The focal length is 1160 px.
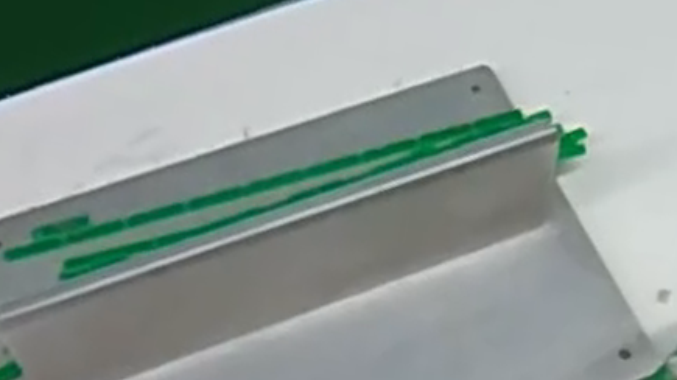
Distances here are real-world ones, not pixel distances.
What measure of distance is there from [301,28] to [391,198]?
4.96 inches

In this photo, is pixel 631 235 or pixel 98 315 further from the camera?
pixel 631 235

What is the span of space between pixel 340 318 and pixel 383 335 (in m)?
0.015

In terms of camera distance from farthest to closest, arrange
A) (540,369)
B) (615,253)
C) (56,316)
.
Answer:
(615,253) > (540,369) > (56,316)

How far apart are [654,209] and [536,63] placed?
0.256 feet

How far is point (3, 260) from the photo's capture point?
1.315ft

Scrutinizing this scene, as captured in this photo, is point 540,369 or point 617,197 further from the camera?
point 617,197

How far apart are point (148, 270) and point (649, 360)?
16.4 centimetres

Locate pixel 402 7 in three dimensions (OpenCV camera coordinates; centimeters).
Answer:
(2.6, -7.2, 46.2)

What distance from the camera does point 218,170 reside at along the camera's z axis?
0.422 meters

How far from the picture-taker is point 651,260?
408mm

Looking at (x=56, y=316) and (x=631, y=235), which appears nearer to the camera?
(x=56, y=316)

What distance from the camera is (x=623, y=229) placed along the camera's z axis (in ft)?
1.363

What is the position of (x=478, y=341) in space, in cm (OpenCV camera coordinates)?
(4.6, 5.0, 37.8)

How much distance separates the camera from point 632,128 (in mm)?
436

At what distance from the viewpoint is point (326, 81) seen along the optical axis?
0.453 metres

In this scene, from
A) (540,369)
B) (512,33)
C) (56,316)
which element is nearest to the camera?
(56,316)

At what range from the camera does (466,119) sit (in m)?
0.432

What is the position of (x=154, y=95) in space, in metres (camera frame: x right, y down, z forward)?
(-0.067, -0.035, 0.440)

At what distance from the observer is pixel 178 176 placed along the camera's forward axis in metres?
0.421

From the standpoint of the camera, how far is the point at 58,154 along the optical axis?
0.433 m

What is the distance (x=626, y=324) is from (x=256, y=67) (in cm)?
17.1

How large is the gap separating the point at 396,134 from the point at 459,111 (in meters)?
0.027
